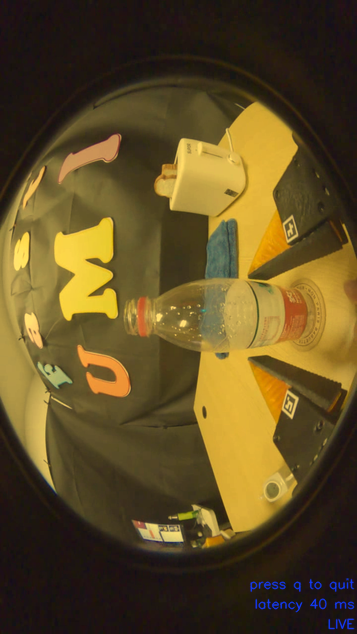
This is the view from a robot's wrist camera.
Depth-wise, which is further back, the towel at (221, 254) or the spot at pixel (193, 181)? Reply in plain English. The towel at (221, 254) is the more distant one.
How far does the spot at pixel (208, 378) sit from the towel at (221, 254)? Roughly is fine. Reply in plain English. I'd say 0.39 metres.
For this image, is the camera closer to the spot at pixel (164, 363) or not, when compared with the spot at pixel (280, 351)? no
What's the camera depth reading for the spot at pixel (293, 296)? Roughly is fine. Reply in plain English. The camera is 0.12 metres from the spot at pixel (293, 296).
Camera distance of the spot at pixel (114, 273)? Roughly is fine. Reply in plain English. Depth: 0.45 metres.
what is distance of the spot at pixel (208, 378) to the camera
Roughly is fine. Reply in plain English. I'd say 0.53 metres.
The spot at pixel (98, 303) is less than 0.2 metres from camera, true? no
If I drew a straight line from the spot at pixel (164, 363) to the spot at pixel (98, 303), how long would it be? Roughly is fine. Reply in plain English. About 0.36 metres apart.
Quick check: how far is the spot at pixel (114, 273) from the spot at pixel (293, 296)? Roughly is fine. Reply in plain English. That's roughly 0.52 metres.
